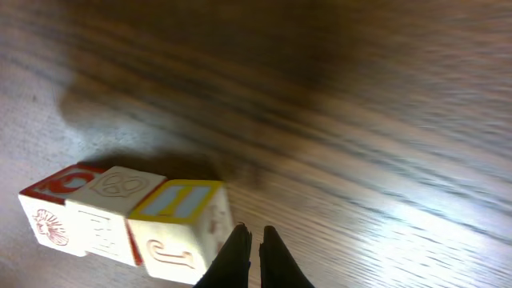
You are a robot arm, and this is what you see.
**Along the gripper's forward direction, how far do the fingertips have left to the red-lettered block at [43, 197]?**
Approximately 23 mm.

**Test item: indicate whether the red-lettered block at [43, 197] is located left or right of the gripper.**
Going by the photo, left.

